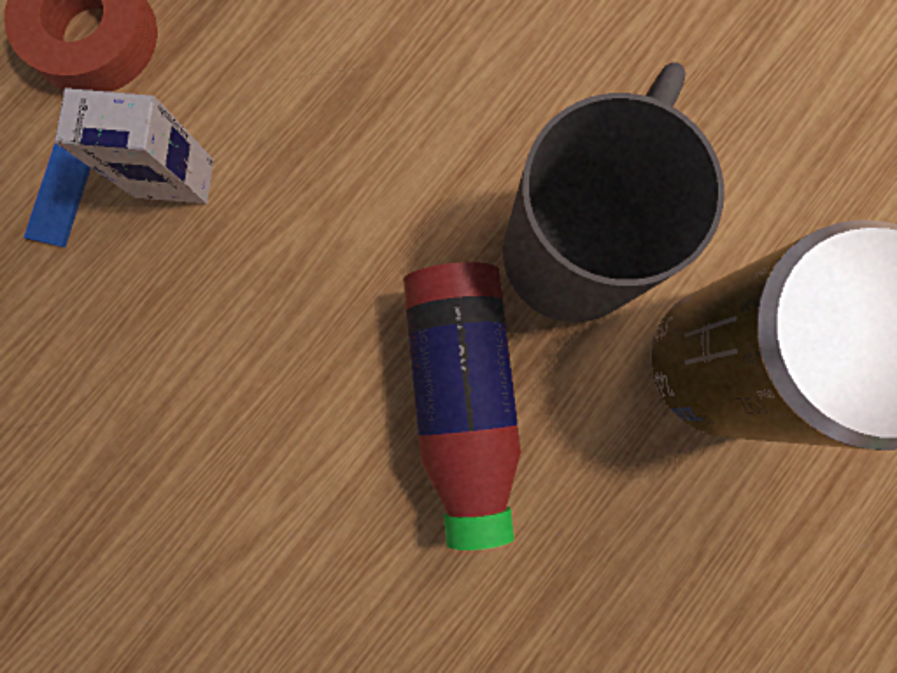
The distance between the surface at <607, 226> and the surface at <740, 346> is 11.7 cm.
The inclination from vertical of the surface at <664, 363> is 0°.
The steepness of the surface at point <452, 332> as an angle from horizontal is 6°.
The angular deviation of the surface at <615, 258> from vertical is 90°.
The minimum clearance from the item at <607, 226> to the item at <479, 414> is 0.6 cm.
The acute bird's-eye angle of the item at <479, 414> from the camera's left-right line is 84°.
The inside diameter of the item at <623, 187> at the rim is 6.8 cm.
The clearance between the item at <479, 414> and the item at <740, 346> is 7.0 cm.
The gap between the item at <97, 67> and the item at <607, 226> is 20.9 cm.
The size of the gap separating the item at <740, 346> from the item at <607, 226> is 1.8 cm.
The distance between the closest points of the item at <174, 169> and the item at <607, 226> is 15.2 cm.
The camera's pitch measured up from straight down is 8°.
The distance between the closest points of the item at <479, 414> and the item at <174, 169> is 11.2 cm.
